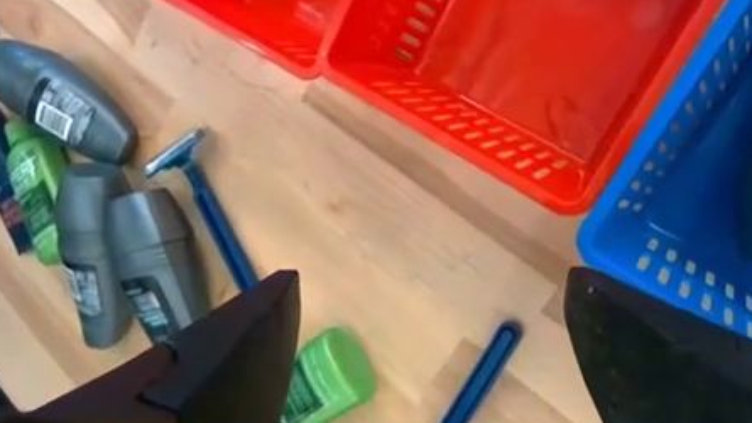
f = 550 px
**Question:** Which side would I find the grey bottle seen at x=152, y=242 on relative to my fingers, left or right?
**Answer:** Left.

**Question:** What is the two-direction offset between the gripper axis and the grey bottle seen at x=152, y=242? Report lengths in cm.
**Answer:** 13.5 centimeters left, 6.2 centimeters down.

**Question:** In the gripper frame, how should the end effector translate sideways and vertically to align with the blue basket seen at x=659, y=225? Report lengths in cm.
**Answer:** 9.1 centimeters right, 2.4 centimeters down.

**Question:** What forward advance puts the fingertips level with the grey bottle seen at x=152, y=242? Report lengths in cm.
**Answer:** ~16.3 centimeters.

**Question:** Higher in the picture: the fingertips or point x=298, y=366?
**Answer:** The fingertips.

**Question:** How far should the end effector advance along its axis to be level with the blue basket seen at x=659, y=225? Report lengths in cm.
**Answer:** ~9.6 centimeters.

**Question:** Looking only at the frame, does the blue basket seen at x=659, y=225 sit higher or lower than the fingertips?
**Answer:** Higher.

